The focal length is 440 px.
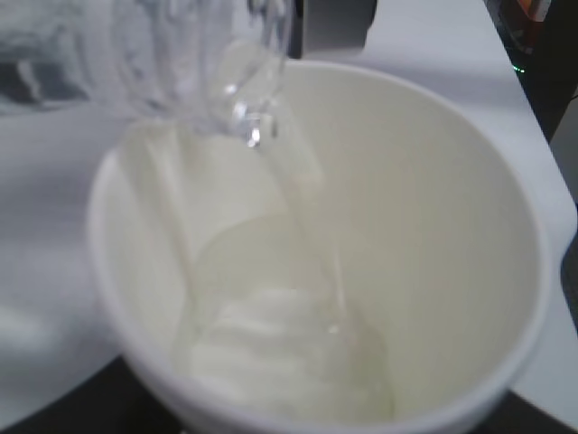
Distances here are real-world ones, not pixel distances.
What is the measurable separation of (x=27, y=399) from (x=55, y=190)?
118 mm

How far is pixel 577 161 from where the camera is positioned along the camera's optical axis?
1164 millimetres

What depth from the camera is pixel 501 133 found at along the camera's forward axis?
0.975ft

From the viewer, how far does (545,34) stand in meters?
1.220

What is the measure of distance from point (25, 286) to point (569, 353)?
23.5cm

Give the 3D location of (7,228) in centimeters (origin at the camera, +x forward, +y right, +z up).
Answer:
(22.5, -14.1, -1.3)

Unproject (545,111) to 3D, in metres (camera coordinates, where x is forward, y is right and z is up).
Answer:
(1.180, 0.674, 0.239)

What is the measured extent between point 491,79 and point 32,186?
32.8 cm

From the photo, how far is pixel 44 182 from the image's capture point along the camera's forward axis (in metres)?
0.251

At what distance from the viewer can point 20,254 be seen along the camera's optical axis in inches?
8.42

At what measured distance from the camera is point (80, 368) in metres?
0.175

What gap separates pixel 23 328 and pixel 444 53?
358 millimetres

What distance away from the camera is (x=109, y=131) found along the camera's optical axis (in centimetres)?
28.7

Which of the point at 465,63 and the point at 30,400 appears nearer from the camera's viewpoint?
the point at 30,400

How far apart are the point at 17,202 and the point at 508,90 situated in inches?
13.24

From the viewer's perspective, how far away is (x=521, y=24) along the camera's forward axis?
5.201 feet

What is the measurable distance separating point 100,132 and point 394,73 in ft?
0.729

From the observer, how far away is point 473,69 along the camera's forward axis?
36.1 cm

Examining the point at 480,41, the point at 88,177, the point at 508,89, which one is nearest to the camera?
the point at 88,177

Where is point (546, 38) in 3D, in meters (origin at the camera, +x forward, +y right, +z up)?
(1.207, 0.694, 0.441)

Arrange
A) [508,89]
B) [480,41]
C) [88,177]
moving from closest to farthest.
[88,177] → [508,89] → [480,41]

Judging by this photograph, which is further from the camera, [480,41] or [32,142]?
[480,41]
